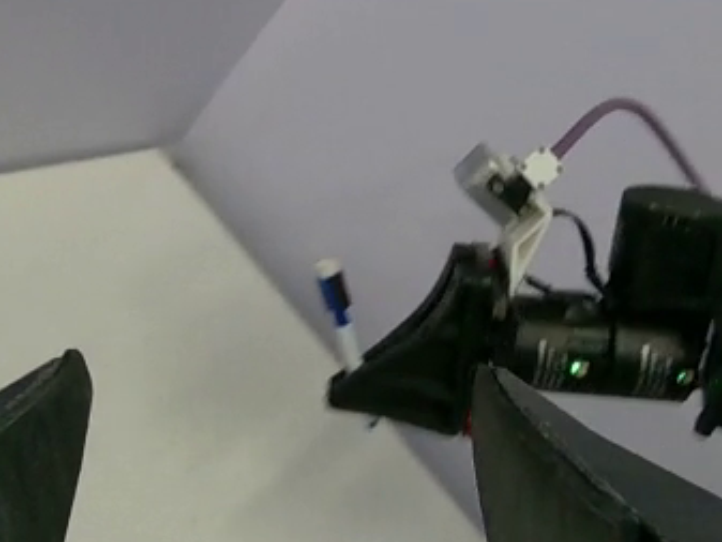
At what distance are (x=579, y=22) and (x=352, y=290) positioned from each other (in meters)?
0.366

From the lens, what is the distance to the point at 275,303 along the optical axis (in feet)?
3.022

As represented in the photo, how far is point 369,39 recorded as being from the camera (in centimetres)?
87.8

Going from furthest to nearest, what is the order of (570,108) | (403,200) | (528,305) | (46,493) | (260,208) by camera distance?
(260,208) → (403,200) → (570,108) → (528,305) → (46,493)

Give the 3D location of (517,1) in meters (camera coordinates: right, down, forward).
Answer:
(0.148, -0.257, 0.809)

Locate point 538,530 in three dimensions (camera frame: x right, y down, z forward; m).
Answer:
(0.022, 0.033, 0.107)

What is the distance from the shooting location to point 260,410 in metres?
0.793

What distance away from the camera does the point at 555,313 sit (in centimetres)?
46.9

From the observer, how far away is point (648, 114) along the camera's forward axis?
0.782 m

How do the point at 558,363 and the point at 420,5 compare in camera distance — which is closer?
the point at 558,363

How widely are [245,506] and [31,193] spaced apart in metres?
0.350

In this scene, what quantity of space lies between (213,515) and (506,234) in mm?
364

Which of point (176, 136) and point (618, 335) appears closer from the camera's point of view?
point (618, 335)

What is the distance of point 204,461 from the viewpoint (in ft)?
2.305

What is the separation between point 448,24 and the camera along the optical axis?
0.841m

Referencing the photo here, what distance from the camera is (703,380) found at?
46.3 cm

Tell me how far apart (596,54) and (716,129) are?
0.126 metres

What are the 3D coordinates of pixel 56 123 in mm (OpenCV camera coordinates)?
(-286, -139, 774)

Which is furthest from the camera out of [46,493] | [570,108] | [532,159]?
[570,108]

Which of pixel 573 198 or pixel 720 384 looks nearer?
pixel 720 384

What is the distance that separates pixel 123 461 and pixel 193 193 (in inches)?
15.19

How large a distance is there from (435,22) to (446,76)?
0.176 ft

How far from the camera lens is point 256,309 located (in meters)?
0.888
